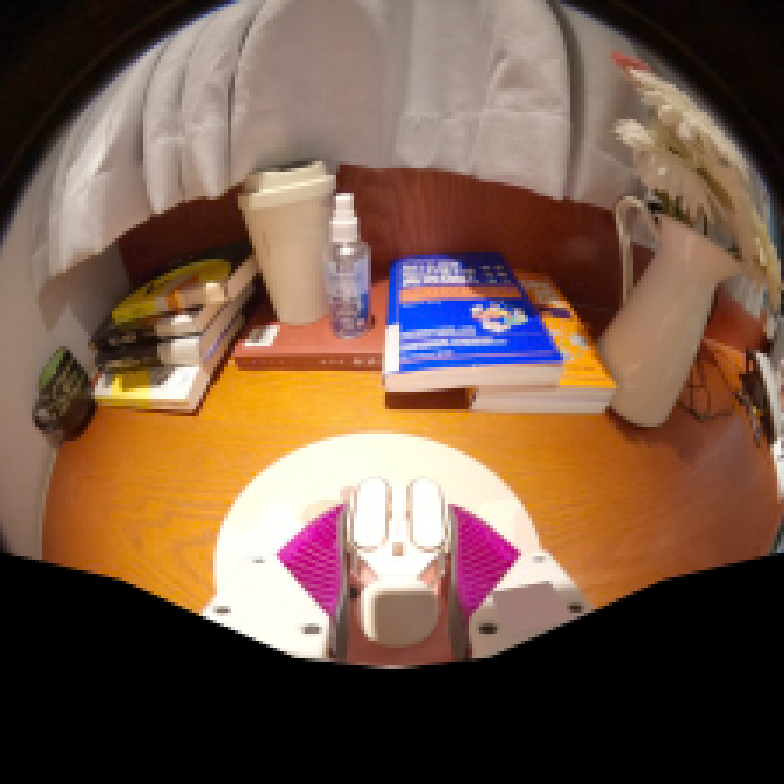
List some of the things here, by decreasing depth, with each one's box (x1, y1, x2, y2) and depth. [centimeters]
red book: [231, 280, 388, 371]; 29.2 cm
blue book: [382, 252, 564, 392]; 26.3 cm
yellow and black book: [112, 242, 259, 326]; 25.6 cm
orange book: [472, 273, 616, 413]; 23.6 cm
clear spray bottle: [326, 192, 371, 340]; 23.4 cm
white round placemat: [214, 434, 539, 592]; 21.9 cm
white travel cup: [238, 161, 336, 326]; 20.9 cm

